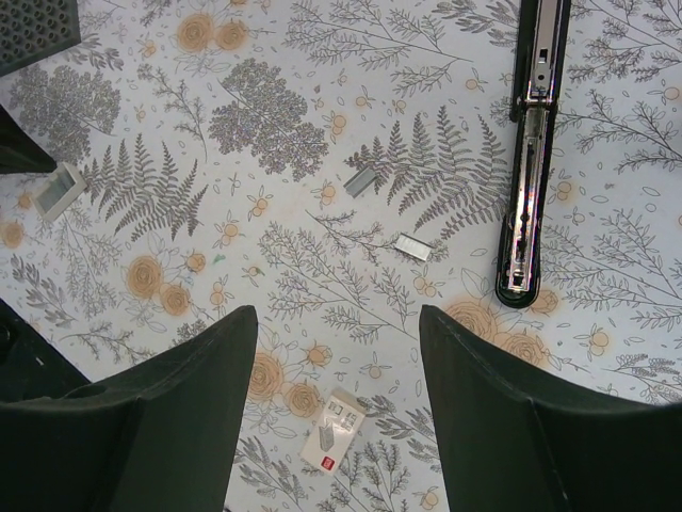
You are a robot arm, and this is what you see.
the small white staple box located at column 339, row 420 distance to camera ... 0.314 m
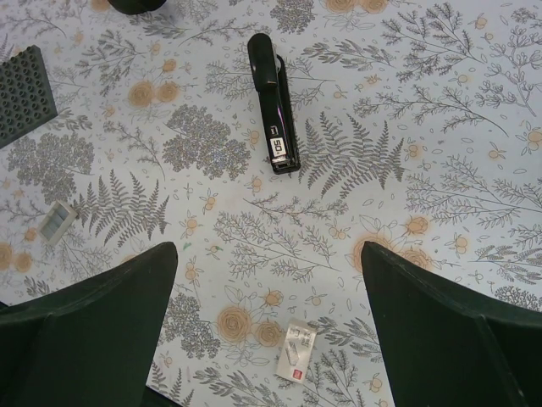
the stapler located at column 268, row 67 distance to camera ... 0.354 m
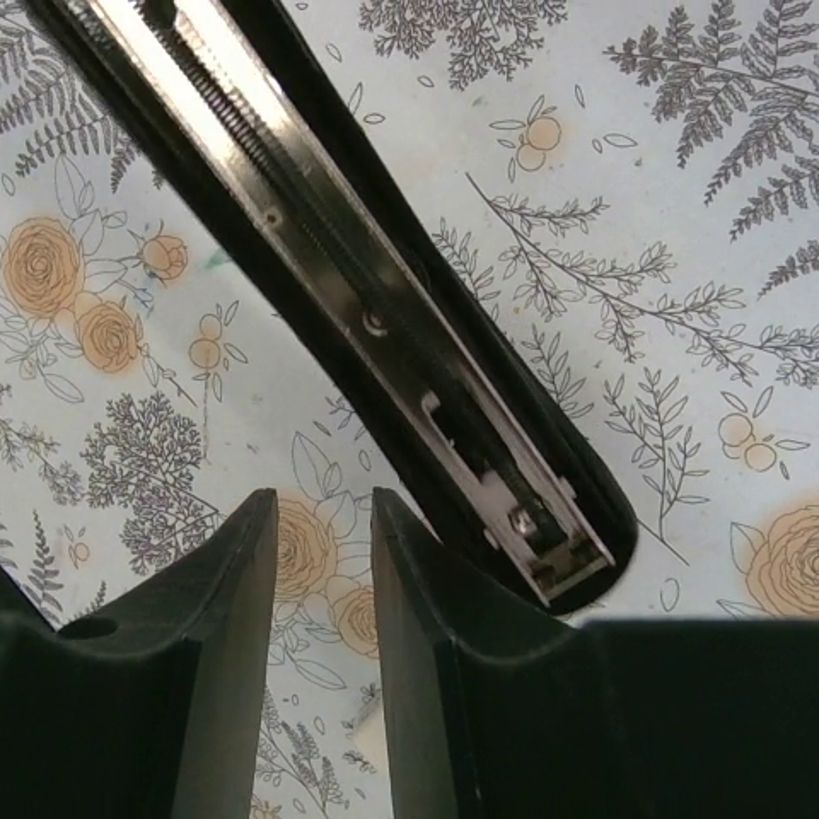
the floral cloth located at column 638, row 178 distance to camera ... 0.196 m
